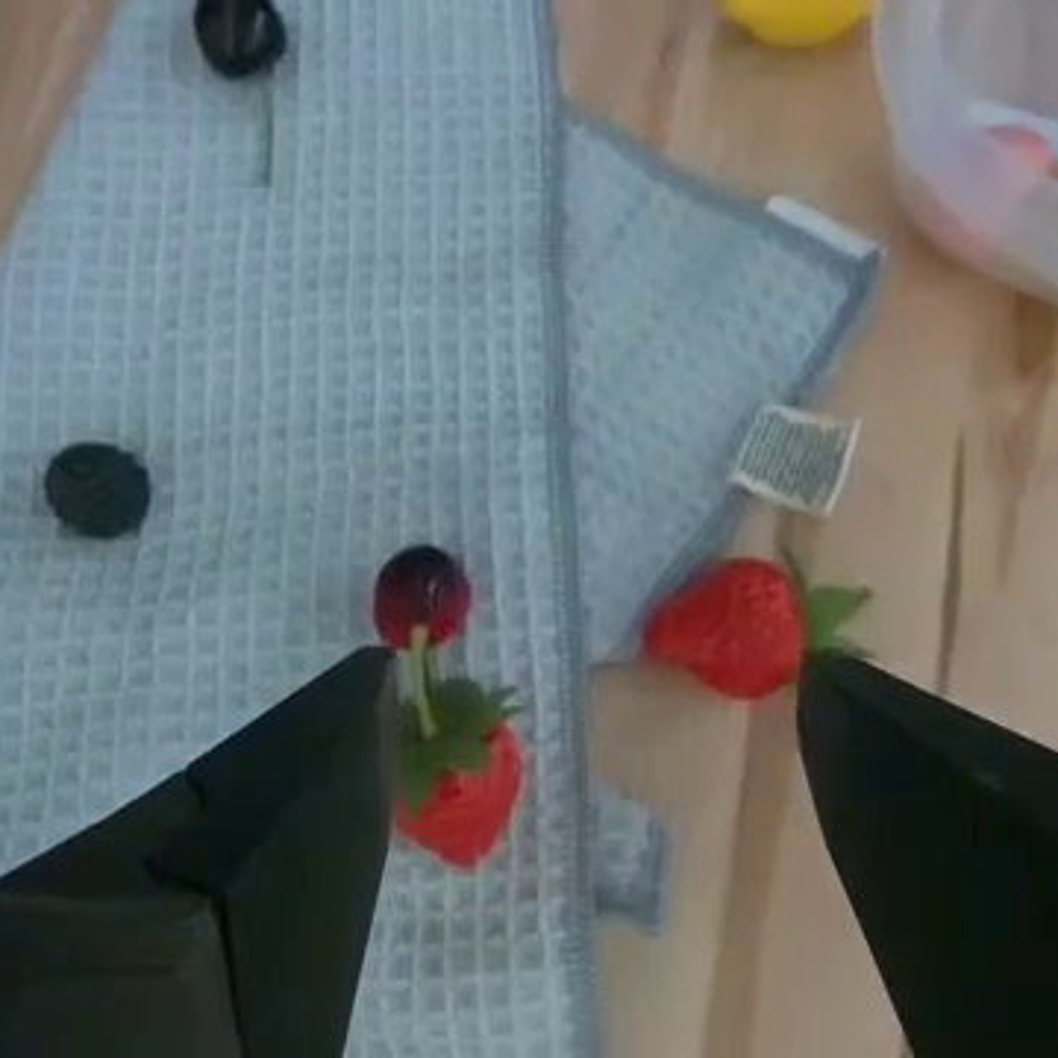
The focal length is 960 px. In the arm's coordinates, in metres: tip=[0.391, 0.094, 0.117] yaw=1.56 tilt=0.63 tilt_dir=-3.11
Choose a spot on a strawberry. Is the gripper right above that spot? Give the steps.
Strawberry: at (459, 800)
Where the gripper would land: (593, 738)
Offset right in the picture ≈ -0.027 m
Offset up in the picture ≈ -0.014 m
Picture right, in the arm's axes = (cos(yaw), sin(yaw)) = (cos(1.56), sin(1.56)) = (0.011, 1.000)
Picture up, in the arm's axes = (-sin(yaw), cos(yaw)) = (-1.000, 0.011)
Move = offset right × picture right + offset up × picture up = -0.027 × (0.011, 1.000) + (-0.014) × (-1.000, 0.011) = (0.014, -0.027) m
Target = tip + move = (0.391, 0.094) + (0.014, -0.027) = (0.405, 0.067) m
Length of the move = √(0.014² + (-0.027)²) = 0.030 m
Lined up (within 0.02 m)? 0.030 ≥ 0.02, so no
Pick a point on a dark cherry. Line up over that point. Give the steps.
Dark cherry: at (421, 592)
Where the gripper would land: (593, 738)
Offset right in the picture ≈ -0.037 m
Offset up in the picture ≈ 0.030 m
Picture right, in the arm's axes = (cos(yaw), sin(yaw)) = (cos(1.56), sin(1.56)) = (0.011, 1.000)
Picture up, in the arm's axes = (-sin(yaw), cos(yaw)) = (-1.000, 0.011)
Move = offset right × picture right + offset up × picture up = -0.037 × (0.011, 1.000) + 0.030 × (-1.000, 0.011) = (-0.030, -0.037) m
Target = tip + move = (0.391, 0.094) + (-0.030, -0.037) = (0.361, 0.057) m
Length of the move = √((-0.030)² + (-0.037)²) = 0.048 m
Lined up before the move (within 0.02 m)? 0.048 ≥ 0.02, so no
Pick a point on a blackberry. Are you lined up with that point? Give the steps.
Blackberry: at (95, 489)
Where the gripper would land: (593, 738)
Offset right in the picture ≈ -0.113 m
Offset up in the picture ≈ 0.054 m
Picture right, in the arm's axes = (cos(yaw), sin(yaw)) = (cos(1.56), sin(1.56)) = (0.011, 1.000)
Picture up, in the arm's axes = (-sin(yaw), cos(yaw)) = (-1.000, 0.011)
Move = offset right × picture right + offset up × picture up = -0.113 × (0.011, 1.000) + 0.054 × (-1.000, 0.011) = (-0.055, -0.112) m
Target = tip + move = (0.391, 0.094) + (-0.055, -0.112) = (0.336, -0.018) m
Length of the move = √((-0.055)² + (-0.112)²) = 0.125 m
Lined up (within 0.02 m)? 0.125 ≥ 0.02, so no
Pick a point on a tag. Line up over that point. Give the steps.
Tag: at (792, 456)
Where the gripper would land: (593, 738)
Offset right in the picture ≈ 0.049 m
Offset up in the picture ≈ 0.068 m
Picture right, in the arm's axes = (cos(yaw), sin(yaw)) = (cos(1.56), sin(1.56)) = (0.011, 1.000)
Picture up, in the arm's axes = (-sin(yaw), cos(yaw)) = (-1.000, 0.011)
Move = offset right × picture right + offset up × picture up = 0.049 × (0.011, 1.000) + 0.068 × (-1.000, 0.011) = (-0.067, 0.050) m
Target = tip + move = (0.391, 0.094) + (-0.067, 0.050) = (0.324, 0.144) m
Length of the move = √((-0.067)² + 0.050²) = 0.084 m
Lined up before the move (within 0.02 m)? 0.084 ≥ 0.02, so no
